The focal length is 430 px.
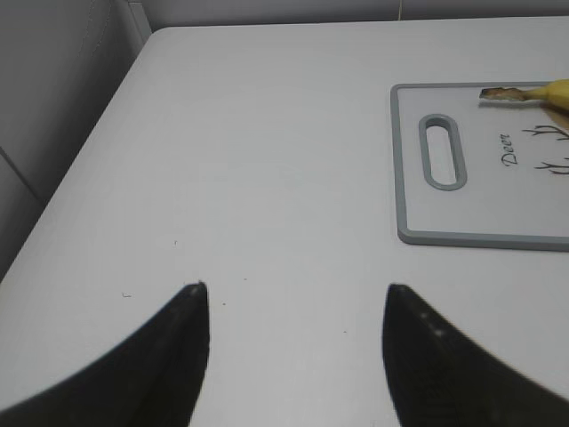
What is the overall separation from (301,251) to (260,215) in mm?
61

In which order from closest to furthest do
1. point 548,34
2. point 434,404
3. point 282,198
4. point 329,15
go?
point 434,404 → point 282,198 → point 548,34 → point 329,15

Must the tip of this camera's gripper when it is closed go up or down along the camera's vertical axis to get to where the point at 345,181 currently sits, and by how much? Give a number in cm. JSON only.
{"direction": "up", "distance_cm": 5.0}

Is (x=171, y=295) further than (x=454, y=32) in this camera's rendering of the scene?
No

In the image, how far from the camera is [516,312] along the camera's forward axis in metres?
0.343

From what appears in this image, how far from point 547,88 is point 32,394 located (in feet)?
1.834

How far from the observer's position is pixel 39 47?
0.519 metres

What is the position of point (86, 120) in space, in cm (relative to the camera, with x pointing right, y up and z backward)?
(-28.0, 10.8, -61.4)

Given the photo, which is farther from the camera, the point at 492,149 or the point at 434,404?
the point at 492,149

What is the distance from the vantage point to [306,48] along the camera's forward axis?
2.034 feet

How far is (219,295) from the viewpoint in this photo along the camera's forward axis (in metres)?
0.382

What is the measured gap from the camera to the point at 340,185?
44.9 cm

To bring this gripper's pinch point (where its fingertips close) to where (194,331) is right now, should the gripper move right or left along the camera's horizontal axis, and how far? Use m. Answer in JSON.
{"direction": "left", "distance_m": 0.024}

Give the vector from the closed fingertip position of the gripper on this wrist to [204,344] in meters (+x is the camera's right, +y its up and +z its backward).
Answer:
(-0.024, -0.005, 0.007)

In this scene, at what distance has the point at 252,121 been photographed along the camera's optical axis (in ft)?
1.742

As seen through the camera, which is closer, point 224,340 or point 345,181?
point 224,340

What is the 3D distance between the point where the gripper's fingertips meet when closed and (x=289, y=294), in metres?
0.260

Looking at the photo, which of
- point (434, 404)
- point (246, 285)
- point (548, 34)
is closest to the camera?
point (434, 404)

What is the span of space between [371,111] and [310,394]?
1.065ft

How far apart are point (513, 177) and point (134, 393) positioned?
1.420ft

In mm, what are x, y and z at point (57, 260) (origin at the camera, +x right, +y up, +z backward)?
(-223, -61, -428)

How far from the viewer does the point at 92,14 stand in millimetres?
620

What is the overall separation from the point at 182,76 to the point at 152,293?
33.6 cm

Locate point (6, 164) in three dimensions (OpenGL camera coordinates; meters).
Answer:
(-0.304, 0.037, -0.477)

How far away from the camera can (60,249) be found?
43.6cm

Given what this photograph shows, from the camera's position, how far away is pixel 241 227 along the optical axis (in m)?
0.428
